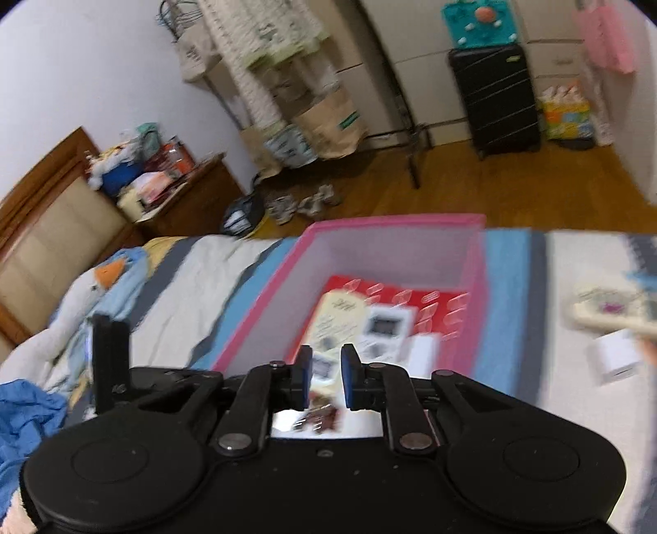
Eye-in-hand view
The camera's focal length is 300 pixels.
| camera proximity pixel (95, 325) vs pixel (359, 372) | pixel (359, 372) |
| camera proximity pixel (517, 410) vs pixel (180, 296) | pixel (517, 410) |
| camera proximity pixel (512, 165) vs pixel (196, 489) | pixel (196, 489) |
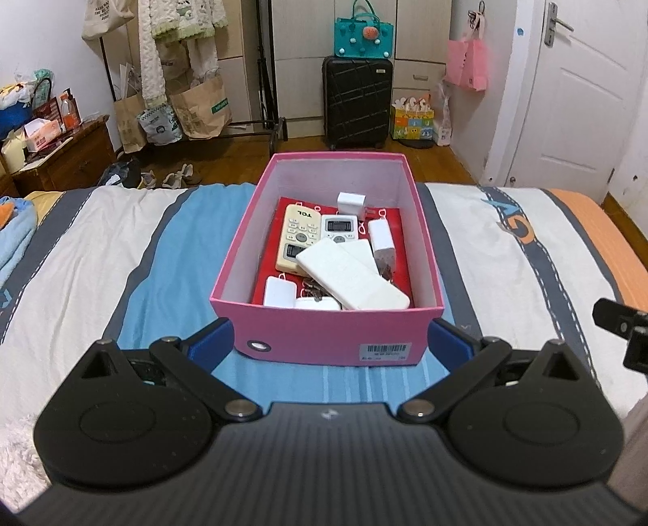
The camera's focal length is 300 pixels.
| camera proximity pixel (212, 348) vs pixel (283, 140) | pixel (212, 348) |
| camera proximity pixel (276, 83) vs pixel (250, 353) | pixel (250, 353) |
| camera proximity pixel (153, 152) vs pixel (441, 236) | pixel (441, 236) |
